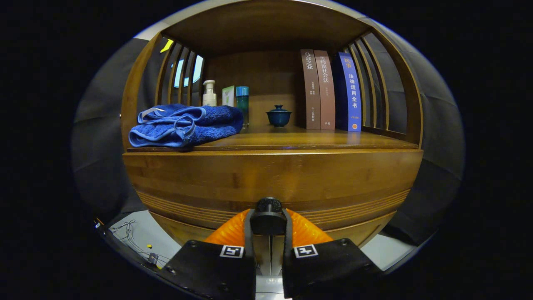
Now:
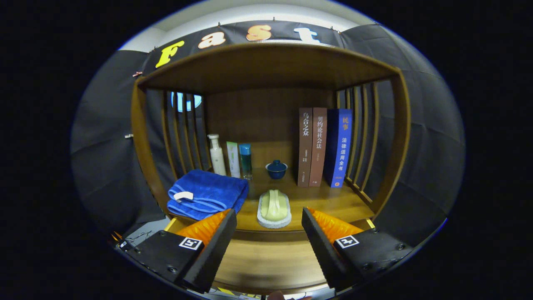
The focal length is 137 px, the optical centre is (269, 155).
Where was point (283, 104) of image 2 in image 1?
[284, 62]
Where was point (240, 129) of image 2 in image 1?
[238, 84]
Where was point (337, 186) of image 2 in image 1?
[355, 129]
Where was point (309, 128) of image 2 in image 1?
[312, 63]
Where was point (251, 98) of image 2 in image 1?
[252, 57]
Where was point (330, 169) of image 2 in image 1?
[343, 111]
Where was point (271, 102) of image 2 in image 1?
[272, 60]
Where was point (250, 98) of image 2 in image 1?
[251, 57]
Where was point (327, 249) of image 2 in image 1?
on the gripper
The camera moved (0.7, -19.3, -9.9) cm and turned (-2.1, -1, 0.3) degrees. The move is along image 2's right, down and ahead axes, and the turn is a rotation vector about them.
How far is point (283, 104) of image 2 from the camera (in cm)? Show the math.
Match in image 1: (284, 62)
Lens distortion: too large to triangulate
Depth ≈ 46.9 cm
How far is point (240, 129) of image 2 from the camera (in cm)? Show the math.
Match in image 1: (238, 84)
Lens distortion: too large to triangulate
Depth ≈ 50.8 cm
